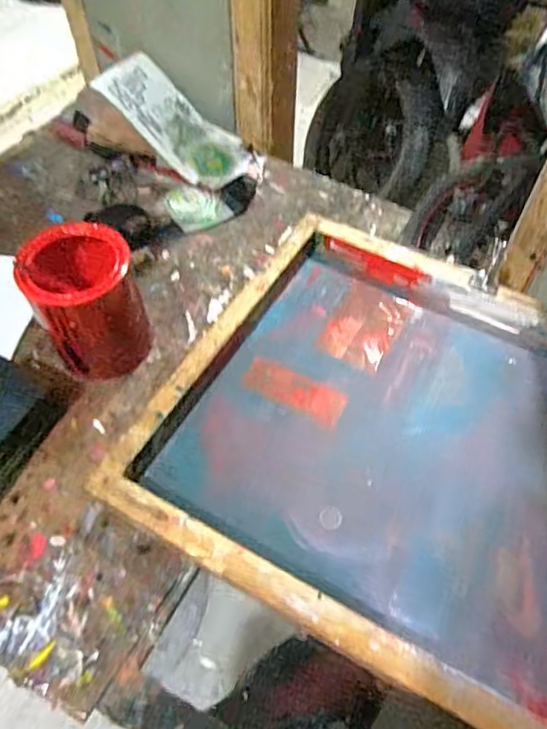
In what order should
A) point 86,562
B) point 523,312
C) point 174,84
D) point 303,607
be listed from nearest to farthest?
point 303,607
point 86,562
point 523,312
point 174,84

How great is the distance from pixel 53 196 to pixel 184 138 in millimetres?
213

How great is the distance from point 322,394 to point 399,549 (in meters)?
0.190

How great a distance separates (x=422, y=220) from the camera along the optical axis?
1.549 m

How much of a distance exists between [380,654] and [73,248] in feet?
1.558

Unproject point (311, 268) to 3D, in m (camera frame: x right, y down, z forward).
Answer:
(0.056, -0.131, 0.751)

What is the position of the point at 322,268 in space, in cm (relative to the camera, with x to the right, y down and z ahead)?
(7.1, -13.2, 75.3)

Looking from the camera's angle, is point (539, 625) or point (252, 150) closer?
point (539, 625)

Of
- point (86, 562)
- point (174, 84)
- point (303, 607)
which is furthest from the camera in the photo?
point (174, 84)

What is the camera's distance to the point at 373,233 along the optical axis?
79.6 cm

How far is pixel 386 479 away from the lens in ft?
1.901

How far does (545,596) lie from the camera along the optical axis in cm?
51.0

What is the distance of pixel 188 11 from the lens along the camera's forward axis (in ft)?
2.663

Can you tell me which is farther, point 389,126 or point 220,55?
point 389,126

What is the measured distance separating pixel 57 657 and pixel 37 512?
0.136 metres

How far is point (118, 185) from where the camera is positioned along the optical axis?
0.844m

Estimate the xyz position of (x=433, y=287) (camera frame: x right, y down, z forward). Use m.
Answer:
(0.210, -0.100, 0.704)

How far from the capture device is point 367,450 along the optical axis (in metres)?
0.599

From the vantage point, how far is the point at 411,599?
512 millimetres

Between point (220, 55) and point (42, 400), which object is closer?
point (42, 400)

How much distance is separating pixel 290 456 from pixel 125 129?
0.550 meters

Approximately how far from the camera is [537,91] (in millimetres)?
1082

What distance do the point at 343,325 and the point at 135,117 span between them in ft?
1.457
